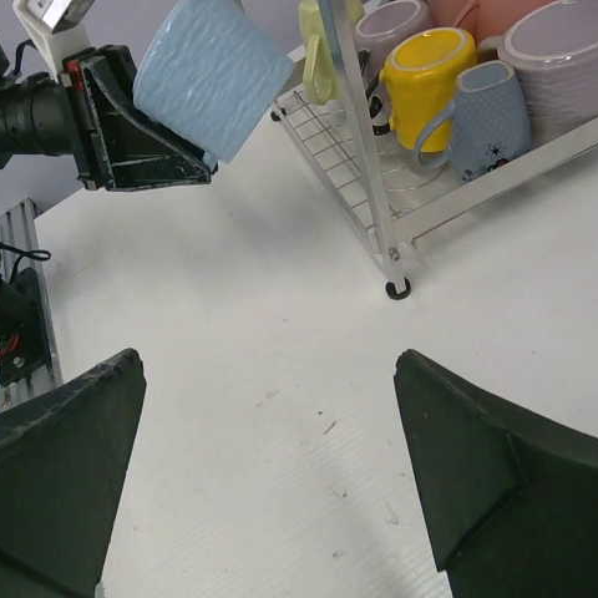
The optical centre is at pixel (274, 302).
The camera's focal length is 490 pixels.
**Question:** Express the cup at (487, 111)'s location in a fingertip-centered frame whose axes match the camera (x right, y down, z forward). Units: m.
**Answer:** [0.174, -0.173, 0.241]

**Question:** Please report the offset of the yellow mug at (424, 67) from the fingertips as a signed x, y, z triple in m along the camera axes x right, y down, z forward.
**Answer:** [0.136, -0.229, 0.285]

